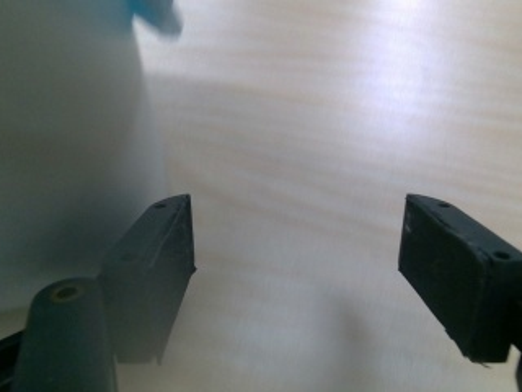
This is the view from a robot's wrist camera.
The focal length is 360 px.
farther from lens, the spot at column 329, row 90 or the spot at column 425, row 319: The spot at column 329, row 90
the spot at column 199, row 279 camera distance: 13.4 centimeters
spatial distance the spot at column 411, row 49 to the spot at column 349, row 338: 18.8 centimeters
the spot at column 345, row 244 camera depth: 14.6 centimeters
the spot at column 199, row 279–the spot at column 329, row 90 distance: 12.8 centimeters
